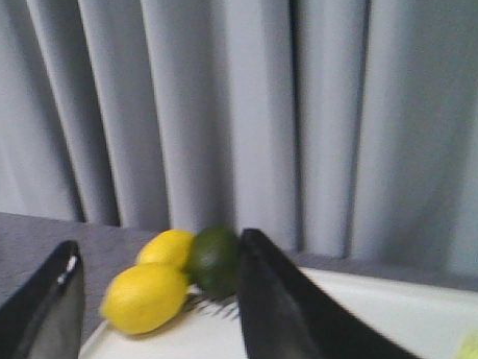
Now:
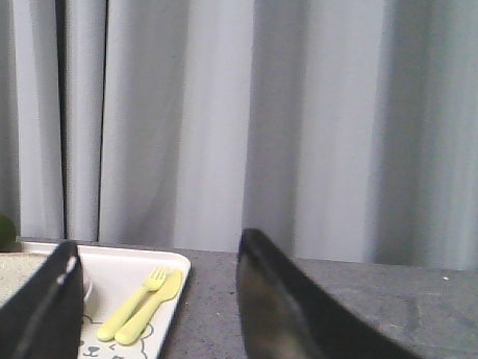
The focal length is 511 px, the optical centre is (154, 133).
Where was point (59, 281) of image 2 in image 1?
on the gripper
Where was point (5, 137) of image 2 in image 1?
[212, 119]
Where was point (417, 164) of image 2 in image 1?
out of view
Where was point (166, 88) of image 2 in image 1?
[457, 42]
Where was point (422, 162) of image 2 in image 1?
out of view
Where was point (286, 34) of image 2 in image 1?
out of view
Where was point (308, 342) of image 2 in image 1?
on the gripper
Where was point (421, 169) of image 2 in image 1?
out of view
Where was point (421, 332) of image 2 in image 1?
out of view
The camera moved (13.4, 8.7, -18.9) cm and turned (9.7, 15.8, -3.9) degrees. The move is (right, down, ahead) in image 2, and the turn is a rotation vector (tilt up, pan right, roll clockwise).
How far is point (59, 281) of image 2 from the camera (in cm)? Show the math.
Match in image 1: it moves with the camera, so can't triangulate
Estimated depth ≈ 9.2 cm
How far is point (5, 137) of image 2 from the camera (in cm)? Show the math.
Match in image 1: (212, 119)
Lens distortion: small
With the camera's turn undone = (212, 119) rotated by (-9.7, -15.8, 3.9) degrees = (68, 206)
Disparity in y = 206 − 137 = 69 px
Pixels from centre = 206 − 133 = 73 px
Depth = (focal length × move down − pixels from centre × move ahead) ÷ disparity = (511 × 8.7 − 73 × (-18.9)) ÷ 69 = (4445.7 − (-1379.7)) ÷ 69 = 5825.4 ÷ 69 = 84.4 cm
